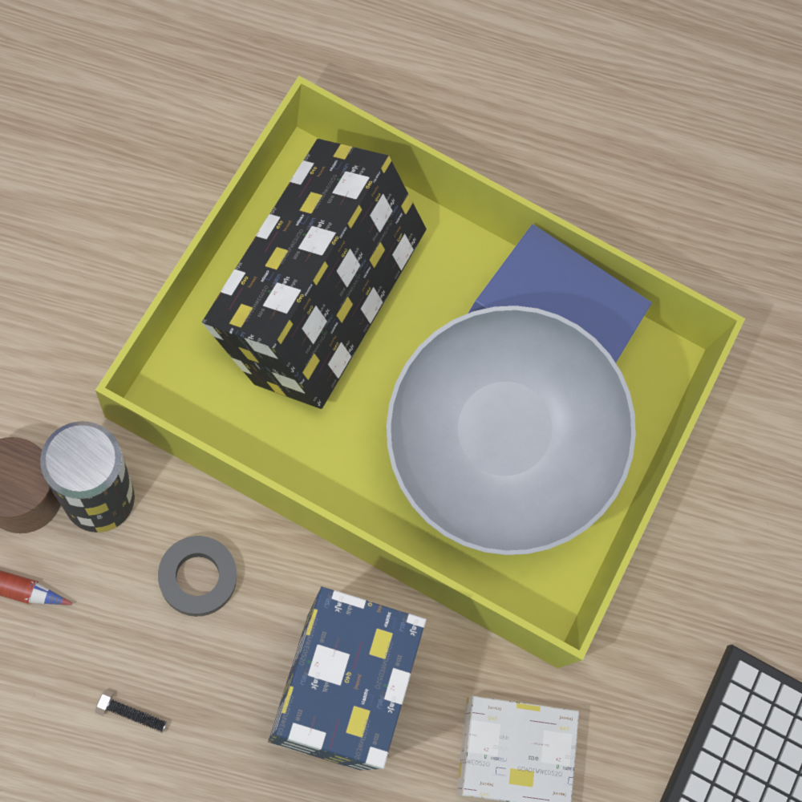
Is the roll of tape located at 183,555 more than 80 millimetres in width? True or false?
False.
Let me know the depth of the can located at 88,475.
867 millimetres.
